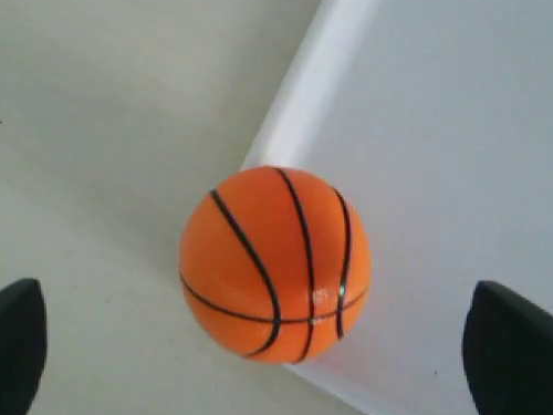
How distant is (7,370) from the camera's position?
3.41 inches

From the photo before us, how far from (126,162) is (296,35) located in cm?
8.7

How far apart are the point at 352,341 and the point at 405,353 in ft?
0.058

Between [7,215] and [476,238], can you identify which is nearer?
[476,238]

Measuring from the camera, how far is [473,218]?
192mm

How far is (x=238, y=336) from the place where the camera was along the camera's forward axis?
0.150m

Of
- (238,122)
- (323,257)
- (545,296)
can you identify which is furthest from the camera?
(238,122)

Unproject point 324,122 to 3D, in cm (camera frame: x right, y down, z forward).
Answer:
(1.9, -3.3, 20.9)

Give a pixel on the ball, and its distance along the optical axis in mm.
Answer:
(274, 265), 144 mm

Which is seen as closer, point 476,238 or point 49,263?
point 476,238

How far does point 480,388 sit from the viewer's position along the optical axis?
0.103 m

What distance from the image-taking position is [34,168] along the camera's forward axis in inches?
9.11

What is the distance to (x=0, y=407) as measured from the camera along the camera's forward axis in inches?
3.35

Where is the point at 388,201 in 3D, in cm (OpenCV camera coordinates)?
(4.1, -0.2, 19.9)

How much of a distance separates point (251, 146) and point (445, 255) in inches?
3.20

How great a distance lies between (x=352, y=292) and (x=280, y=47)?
0.365 feet

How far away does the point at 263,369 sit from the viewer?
0.198 m

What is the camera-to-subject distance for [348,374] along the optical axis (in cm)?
19.1
